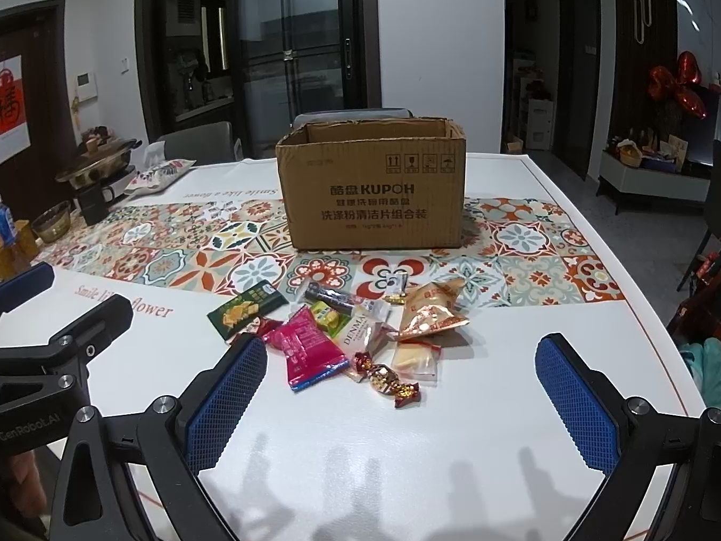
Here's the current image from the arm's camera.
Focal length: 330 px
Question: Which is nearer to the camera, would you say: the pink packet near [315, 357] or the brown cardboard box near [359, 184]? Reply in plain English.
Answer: Of the two, the pink packet near [315, 357] and the brown cardboard box near [359, 184], the one nearest the camera is the pink packet.

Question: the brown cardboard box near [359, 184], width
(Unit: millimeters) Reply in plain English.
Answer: Edge to edge, the brown cardboard box near [359, 184] spans 228 mm.

